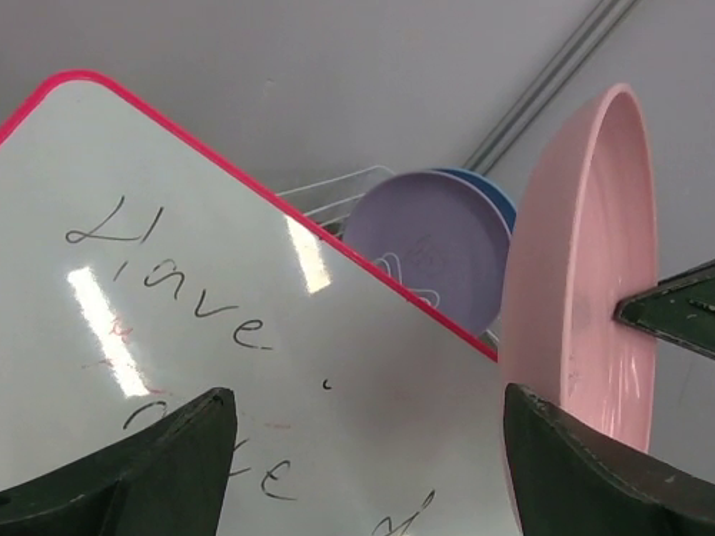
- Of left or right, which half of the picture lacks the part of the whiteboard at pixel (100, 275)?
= right
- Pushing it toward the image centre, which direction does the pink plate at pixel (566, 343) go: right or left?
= left
